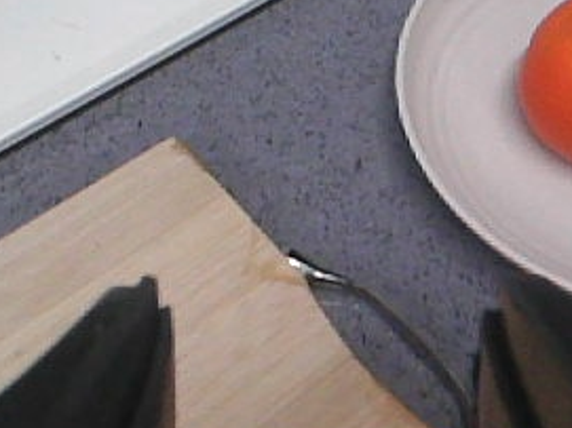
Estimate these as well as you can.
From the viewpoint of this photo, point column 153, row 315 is 4.5 in away.
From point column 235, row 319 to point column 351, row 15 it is 6.3 in.
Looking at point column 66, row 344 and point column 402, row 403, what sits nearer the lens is point column 66, row 344.
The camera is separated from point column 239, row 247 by 14.7 in.
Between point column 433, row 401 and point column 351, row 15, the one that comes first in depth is point column 433, row 401.
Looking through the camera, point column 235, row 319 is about 14.1 in away.
